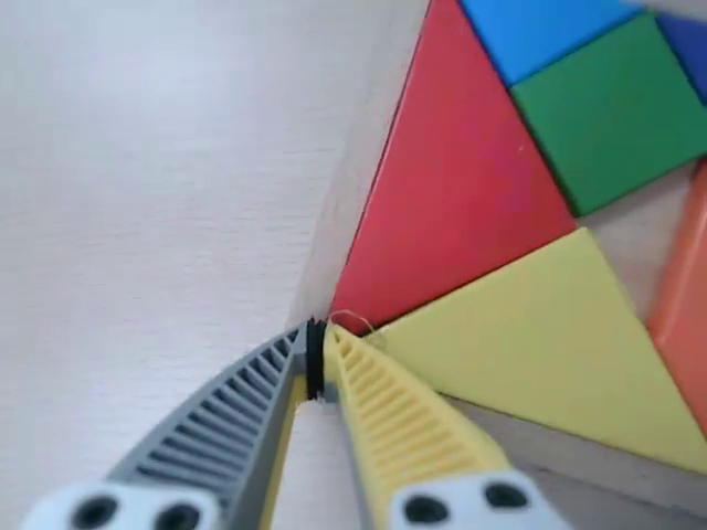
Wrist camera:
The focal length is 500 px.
1. How far away does the yellow triangle near (x=530, y=353) sit from the point where this was shot? Roughly is fine.
13 cm
2. How far away does the red triangle near (x=453, y=199) sit from the point where this was shot? Roughly is fine.
14 cm
3. How far away does point (x=34, y=59) sit from the point where this was shot? Roughly is fine.
16 cm
4. How far away does point (x=484, y=458) sit from the point where this was shot? Roughly is fine.
8 cm
5. How far away does point (x=685, y=413) sit from the point where this was shot? Roughly is fine.
13 cm
